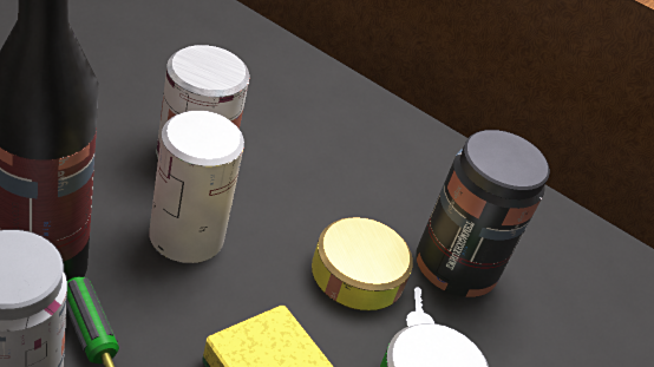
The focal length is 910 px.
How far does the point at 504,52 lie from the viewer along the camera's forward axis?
1.11 metres

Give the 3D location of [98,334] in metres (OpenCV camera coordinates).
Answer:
(-0.171, 0.113, 0.674)

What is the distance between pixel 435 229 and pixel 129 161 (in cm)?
29.4

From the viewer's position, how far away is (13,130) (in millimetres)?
601

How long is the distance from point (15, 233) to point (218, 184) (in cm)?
18.6

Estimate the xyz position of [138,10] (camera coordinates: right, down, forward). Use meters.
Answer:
(-0.217, -0.200, 1.041)

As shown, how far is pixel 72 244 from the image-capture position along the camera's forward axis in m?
0.69

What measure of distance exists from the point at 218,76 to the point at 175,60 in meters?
0.04

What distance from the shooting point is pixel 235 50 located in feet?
3.36

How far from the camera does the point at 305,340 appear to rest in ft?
2.32

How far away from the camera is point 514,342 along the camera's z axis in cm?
79.4

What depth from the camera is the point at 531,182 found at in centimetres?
73.8

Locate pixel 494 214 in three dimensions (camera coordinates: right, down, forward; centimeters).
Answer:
(13.6, 2.5, 74.5)

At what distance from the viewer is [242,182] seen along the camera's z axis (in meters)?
0.87

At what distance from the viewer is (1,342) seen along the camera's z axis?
54.9 centimetres
